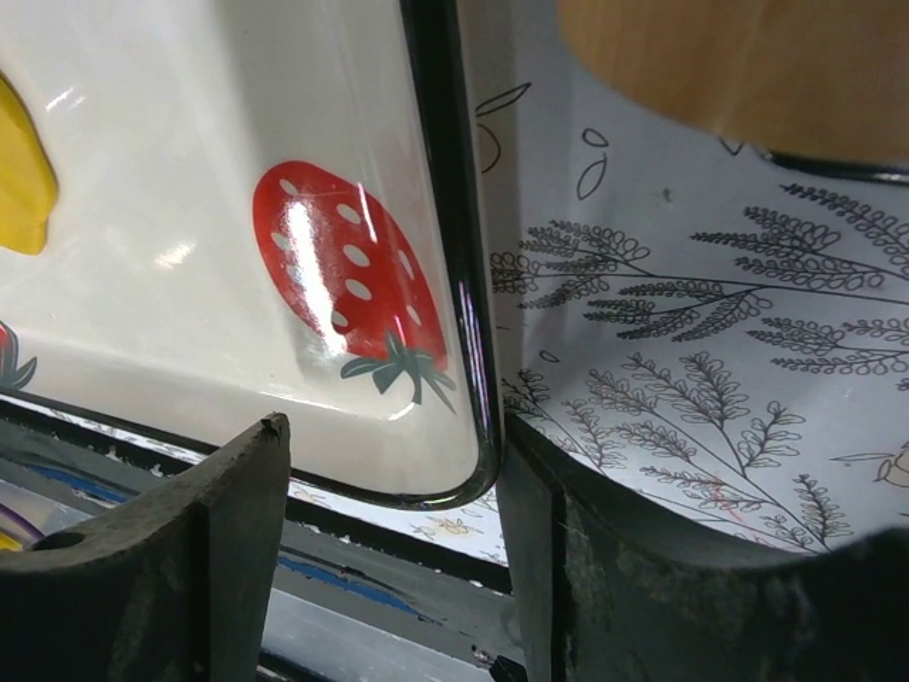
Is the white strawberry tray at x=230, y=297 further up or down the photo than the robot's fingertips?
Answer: up
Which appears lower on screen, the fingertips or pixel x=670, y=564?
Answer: pixel x=670, y=564
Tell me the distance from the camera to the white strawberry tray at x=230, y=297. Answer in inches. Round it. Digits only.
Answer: 6
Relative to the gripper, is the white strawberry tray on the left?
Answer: yes
